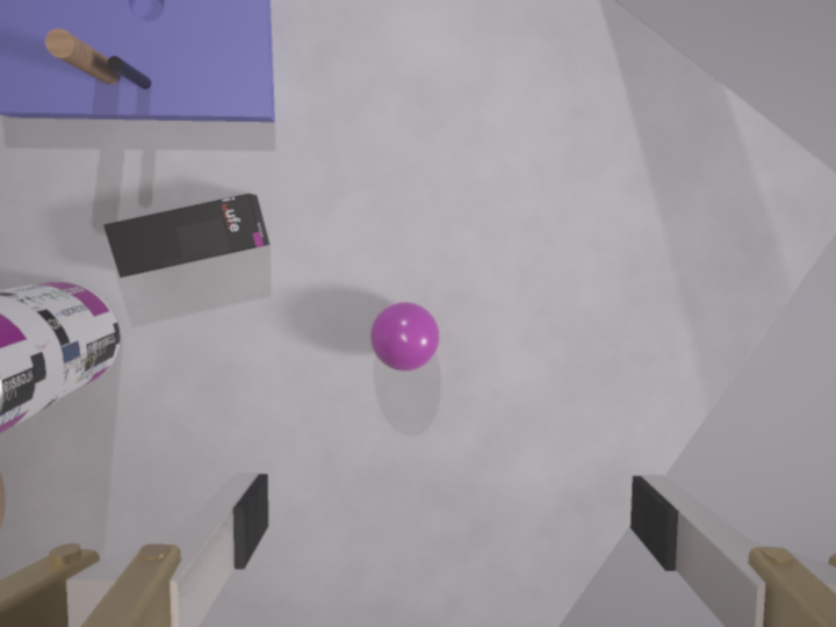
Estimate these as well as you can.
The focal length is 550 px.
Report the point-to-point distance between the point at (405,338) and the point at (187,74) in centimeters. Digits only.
19.4
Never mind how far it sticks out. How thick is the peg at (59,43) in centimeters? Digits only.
1.3
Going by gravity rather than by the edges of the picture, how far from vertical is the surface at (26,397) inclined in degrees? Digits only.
0
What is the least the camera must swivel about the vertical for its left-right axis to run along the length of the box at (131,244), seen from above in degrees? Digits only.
12
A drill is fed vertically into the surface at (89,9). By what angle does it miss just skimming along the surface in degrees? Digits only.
90
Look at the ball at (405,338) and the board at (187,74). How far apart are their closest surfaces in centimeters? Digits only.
12.9
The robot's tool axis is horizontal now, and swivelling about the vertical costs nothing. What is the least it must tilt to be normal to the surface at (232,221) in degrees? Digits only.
90
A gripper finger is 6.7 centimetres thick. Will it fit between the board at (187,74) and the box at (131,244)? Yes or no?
no
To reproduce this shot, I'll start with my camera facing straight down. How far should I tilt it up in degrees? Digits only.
10
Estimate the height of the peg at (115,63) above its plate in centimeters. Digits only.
3.7
